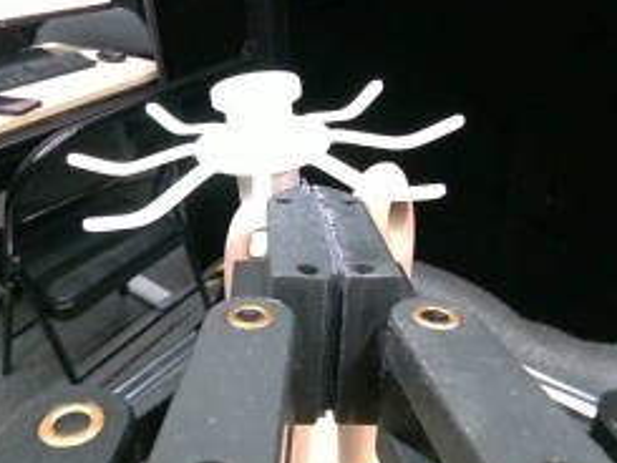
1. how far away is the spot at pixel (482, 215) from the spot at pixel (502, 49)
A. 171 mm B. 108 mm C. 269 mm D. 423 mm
D
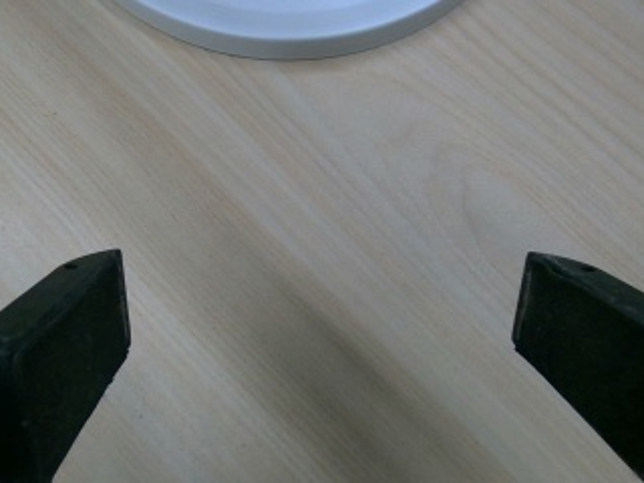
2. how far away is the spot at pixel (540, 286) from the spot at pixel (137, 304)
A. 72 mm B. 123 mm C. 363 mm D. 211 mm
B
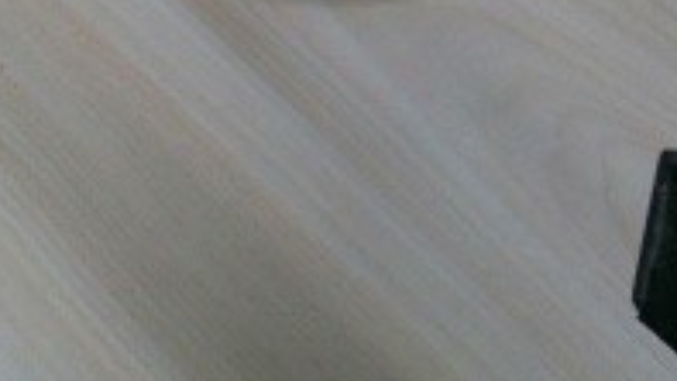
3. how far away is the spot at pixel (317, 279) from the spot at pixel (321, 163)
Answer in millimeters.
29 mm
